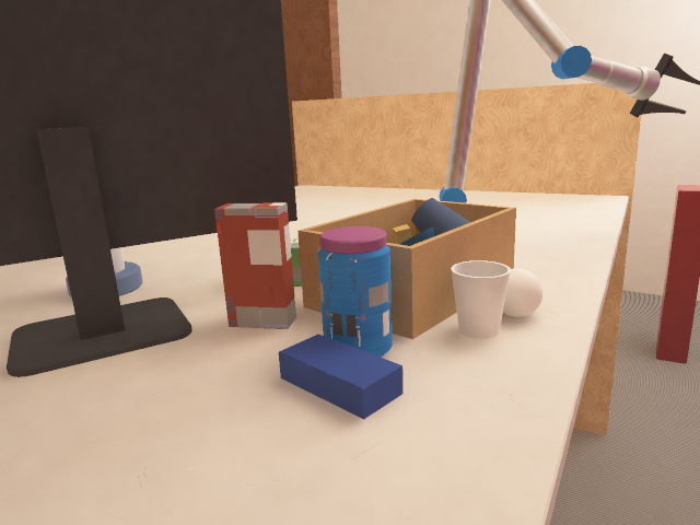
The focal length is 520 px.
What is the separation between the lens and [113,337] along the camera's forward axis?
0.691m

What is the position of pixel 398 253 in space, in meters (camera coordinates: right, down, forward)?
(0.060, -0.012, 0.646)

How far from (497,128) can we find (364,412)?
139.4 centimetres

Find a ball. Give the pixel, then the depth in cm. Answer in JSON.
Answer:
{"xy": [522, 293], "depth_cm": 68.2}

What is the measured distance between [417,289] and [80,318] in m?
0.440

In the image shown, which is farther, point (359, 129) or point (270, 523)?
point (359, 129)

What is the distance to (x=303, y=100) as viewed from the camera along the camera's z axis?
2.045 meters

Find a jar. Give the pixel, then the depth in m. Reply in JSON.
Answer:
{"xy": [357, 288], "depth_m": 0.579}

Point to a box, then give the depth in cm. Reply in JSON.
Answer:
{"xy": [341, 374], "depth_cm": 51.6}

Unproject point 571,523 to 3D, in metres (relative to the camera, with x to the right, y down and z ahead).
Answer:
(0.603, 0.710, 1.416)

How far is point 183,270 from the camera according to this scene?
1.012 m

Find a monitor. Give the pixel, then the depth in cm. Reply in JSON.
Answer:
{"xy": [131, 149], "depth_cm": 68.9}

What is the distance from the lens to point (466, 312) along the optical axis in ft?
2.140

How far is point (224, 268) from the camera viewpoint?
0.707 meters

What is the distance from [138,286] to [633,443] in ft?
5.399

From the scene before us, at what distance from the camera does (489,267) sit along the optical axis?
686 millimetres

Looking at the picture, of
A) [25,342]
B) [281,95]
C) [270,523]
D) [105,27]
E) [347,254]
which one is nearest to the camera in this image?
[270,523]

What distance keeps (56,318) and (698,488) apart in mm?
1732

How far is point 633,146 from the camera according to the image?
1.507 metres

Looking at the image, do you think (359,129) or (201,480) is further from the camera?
(359,129)

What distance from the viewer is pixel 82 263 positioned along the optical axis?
66.6 cm
